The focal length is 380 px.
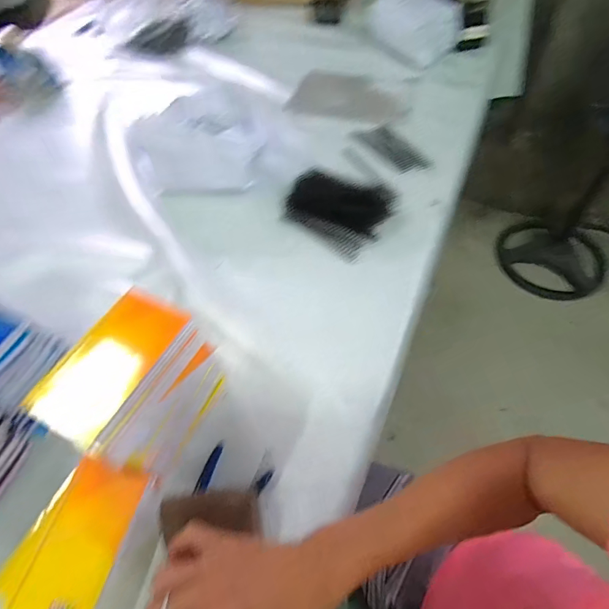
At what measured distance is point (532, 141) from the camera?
5.128 ft

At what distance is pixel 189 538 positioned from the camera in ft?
0.964

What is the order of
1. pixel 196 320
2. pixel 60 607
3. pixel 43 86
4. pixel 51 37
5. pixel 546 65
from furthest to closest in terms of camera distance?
pixel 546 65
pixel 51 37
pixel 43 86
pixel 196 320
pixel 60 607

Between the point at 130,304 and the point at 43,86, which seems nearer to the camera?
the point at 130,304

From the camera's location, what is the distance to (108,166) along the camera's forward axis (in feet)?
2.540

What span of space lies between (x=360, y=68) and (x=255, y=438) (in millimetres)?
865

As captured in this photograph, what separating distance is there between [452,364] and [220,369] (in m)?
1.460

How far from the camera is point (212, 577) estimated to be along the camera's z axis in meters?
0.255

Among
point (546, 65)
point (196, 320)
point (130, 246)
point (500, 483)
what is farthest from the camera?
point (546, 65)

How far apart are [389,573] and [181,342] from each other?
1.347 ft

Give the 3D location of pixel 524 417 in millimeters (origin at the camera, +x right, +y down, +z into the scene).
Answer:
(944, 485, 1581)

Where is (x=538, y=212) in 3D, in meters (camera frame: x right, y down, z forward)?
(1.054, -0.411, 1.658)

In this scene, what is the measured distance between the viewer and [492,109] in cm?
150.2

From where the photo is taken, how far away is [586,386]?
4.689ft

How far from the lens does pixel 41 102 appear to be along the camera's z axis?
934mm

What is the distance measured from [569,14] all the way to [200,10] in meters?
1.237

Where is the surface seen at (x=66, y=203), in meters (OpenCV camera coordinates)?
(-0.427, -0.181, 0.700)

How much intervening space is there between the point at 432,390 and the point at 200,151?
1272 mm

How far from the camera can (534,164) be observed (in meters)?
1.608

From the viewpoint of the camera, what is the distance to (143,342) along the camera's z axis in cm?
36.4

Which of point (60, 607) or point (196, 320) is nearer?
point (60, 607)

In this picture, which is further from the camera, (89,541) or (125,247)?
(125,247)

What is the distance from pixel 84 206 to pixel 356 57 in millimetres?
699
